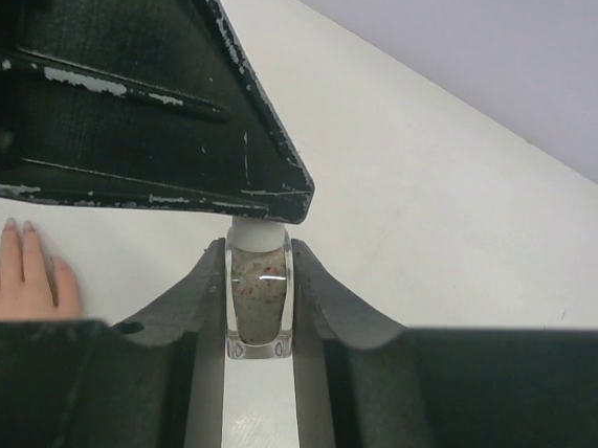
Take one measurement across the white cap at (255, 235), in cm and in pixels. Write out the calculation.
Actual size ≈ 1.6 cm
Edges: (232, 233), (284, 238)
Size in the image = √((284 − 232)² + (238 − 233)²) = 52 px
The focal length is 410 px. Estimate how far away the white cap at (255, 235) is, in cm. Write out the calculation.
Depth = focal length × actual size ÷ size in the image = 410 × 1.6 ÷ 52 = 12.6 cm
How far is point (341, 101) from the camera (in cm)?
61.0
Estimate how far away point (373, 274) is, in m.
0.475
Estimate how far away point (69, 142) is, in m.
0.084
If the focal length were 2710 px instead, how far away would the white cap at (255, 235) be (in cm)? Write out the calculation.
Depth = focal length × actual size ÷ size in the image = 2710 × 1.6 ÷ 52 = 83.4 cm
